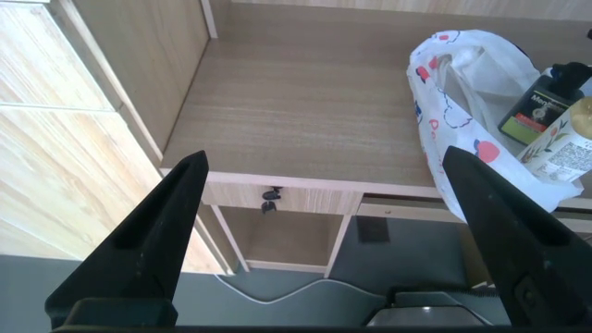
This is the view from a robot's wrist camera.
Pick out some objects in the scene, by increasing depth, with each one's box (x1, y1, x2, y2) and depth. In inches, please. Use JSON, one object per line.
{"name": "wooden cabinet", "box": [0, 0, 237, 274], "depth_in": 12.6}
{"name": "white cylindrical bottle", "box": [517, 97, 592, 182], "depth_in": 14.3}
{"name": "white fabric bag", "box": [407, 31, 583, 220], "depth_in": 21.4}

